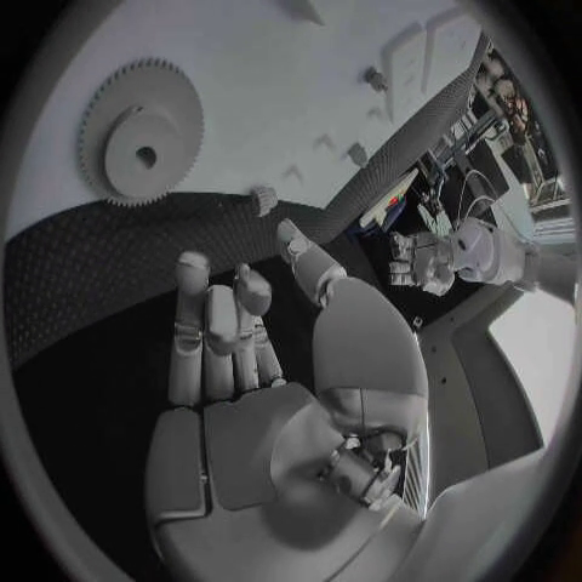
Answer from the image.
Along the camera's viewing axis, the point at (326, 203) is 28.2 cm out.
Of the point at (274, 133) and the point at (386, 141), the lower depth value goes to the point at (274, 133).
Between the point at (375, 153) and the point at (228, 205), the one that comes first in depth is the point at (228, 205).
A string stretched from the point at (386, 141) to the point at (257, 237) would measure 24.6 cm.
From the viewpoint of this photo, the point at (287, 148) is 11.9 cm away.
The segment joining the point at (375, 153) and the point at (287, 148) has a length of 20.3 cm.
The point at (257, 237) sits 22.9 cm from the camera.
